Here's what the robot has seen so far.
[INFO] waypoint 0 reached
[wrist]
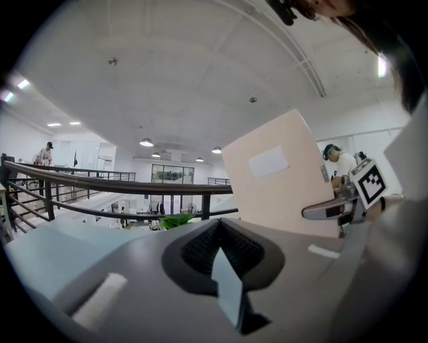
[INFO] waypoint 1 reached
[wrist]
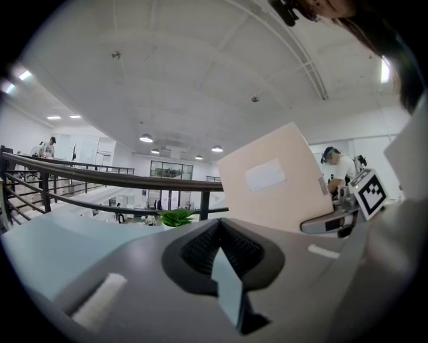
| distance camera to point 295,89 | 6.3 feet |
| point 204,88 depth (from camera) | 8.1 feet |
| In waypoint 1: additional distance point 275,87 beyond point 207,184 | 4.5 feet |
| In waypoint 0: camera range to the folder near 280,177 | 0.7 feet |
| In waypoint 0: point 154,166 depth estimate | 19.3 feet |
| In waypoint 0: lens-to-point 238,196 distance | 0.9 feet |
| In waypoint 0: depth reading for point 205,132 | 15.3 feet |
